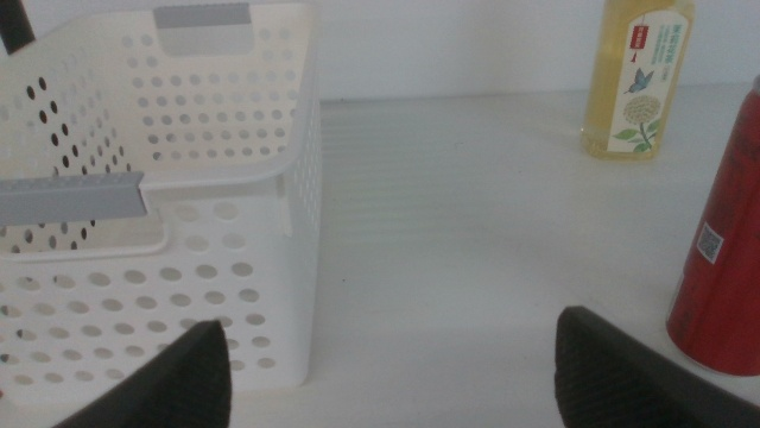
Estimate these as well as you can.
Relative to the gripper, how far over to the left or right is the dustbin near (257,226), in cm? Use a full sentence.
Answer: Measured left/right from the fingertips, the dustbin near (257,226) sits 5.4 centimetres left.
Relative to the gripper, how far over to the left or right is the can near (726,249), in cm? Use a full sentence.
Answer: Measured left/right from the fingertips, the can near (726,249) sits 15.9 centimetres right.
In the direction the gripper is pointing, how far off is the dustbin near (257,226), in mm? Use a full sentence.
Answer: Along the gripper's pointing direction, the dustbin near (257,226) lies ahead of the fingertips by 104 millimetres.
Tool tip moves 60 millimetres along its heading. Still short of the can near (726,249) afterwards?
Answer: yes
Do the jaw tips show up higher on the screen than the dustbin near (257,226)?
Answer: No.
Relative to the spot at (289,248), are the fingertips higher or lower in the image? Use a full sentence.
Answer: The fingertips are lower in the image.
